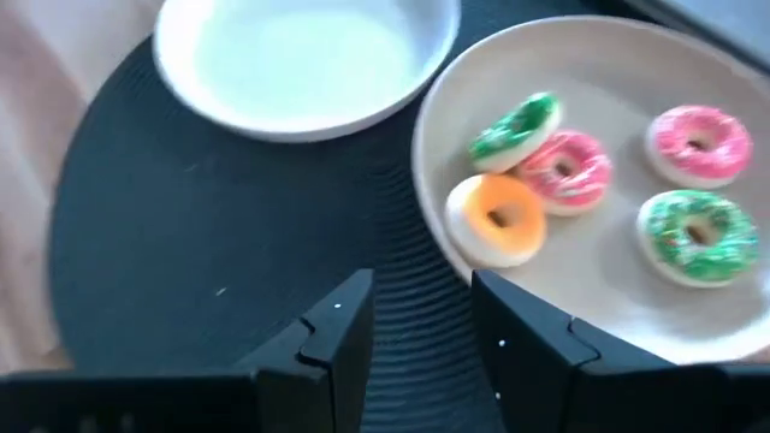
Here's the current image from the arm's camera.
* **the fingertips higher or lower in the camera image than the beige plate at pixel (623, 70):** lower
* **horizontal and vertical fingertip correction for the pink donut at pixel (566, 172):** right: 8cm / up: 1cm
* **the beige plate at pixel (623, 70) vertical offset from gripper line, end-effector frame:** up: 6cm
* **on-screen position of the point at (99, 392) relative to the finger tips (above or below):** below
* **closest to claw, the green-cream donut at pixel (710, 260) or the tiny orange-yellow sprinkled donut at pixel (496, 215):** the tiny orange-yellow sprinkled donut
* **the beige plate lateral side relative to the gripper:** right
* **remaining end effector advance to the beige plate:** 16cm
